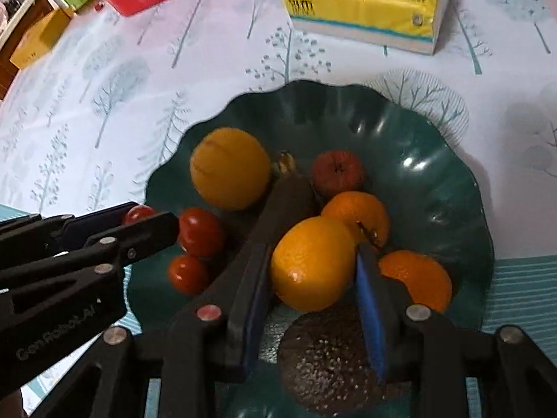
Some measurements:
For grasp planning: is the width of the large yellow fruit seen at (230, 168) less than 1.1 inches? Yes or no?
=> no
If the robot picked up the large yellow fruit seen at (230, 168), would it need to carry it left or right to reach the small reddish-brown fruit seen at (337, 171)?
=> right
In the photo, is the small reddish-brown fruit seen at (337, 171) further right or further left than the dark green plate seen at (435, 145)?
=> left
